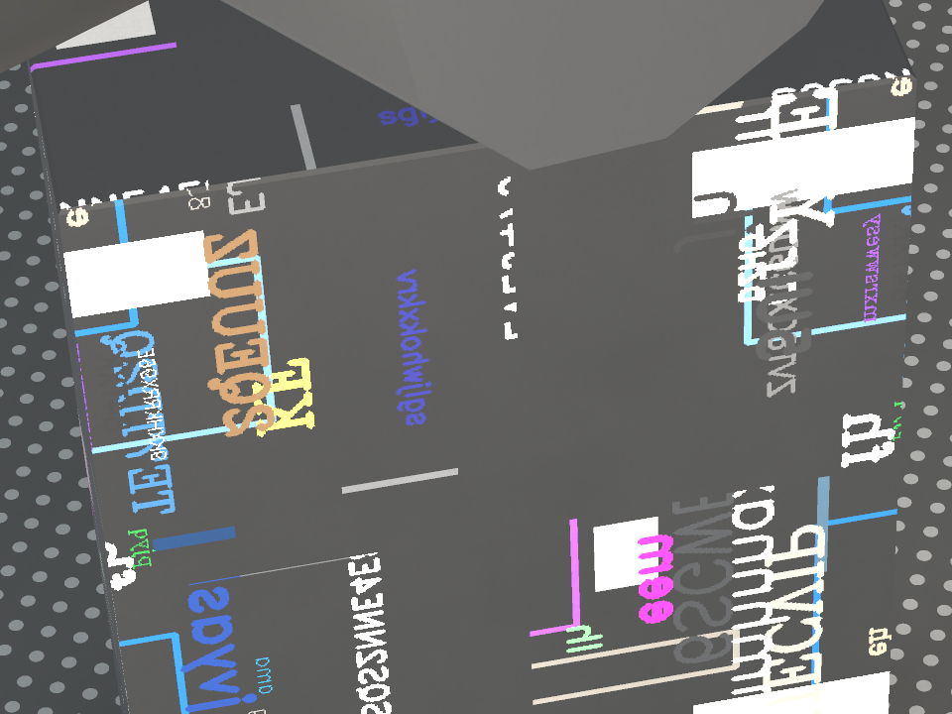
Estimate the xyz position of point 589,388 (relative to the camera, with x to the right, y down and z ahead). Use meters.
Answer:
(0.022, 0.006, 0.821)

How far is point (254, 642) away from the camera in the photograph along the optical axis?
0.851 meters

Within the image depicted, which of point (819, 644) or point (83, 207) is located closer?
point (83, 207)

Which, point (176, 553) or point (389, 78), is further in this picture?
point (176, 553)

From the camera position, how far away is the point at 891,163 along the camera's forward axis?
2.610ft

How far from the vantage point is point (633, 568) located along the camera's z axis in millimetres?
858

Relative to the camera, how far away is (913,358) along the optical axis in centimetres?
102.4

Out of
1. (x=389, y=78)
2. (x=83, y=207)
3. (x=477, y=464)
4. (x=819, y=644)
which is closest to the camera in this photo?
(x=389, y=78)

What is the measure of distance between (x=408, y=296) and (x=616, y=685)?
127 millimetres

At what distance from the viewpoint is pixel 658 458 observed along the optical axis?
32.99 inches

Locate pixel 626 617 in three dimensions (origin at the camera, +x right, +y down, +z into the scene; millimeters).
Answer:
(31, 54, 868)

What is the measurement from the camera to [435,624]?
2.815 ft

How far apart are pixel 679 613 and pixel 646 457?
0.048 m

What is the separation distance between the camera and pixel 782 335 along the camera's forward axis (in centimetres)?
82.1

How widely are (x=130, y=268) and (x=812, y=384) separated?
145mm

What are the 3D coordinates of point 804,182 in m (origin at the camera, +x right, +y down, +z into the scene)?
(0.063, -0.033, 0.795)

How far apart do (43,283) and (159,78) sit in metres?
0.273

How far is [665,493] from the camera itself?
84.5cm

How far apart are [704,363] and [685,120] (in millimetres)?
371

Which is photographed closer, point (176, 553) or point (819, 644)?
point (176, 553)

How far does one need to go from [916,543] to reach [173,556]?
0.222m

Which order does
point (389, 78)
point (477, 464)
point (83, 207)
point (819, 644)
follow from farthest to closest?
point (819, 644) → point (477, 464) → point (83, 207) → point (389, 78)

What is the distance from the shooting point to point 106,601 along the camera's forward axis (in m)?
0.907
